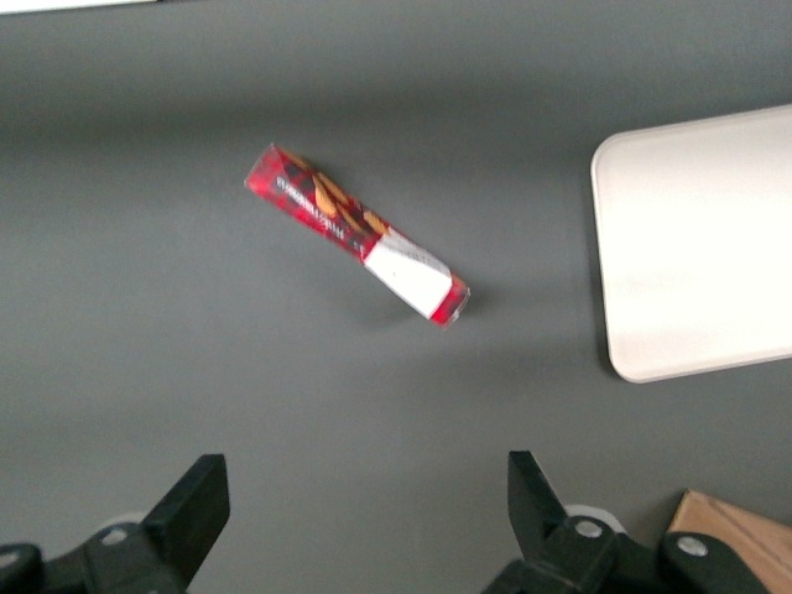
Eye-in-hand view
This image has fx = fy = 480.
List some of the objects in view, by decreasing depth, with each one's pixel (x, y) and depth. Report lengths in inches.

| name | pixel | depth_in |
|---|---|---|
| white plastic tray | [694, 219] | 20.1 |
| brown wooden block | [765, 545] | 18.7 |
| red snack bar | [280, 177] | 15.7 |

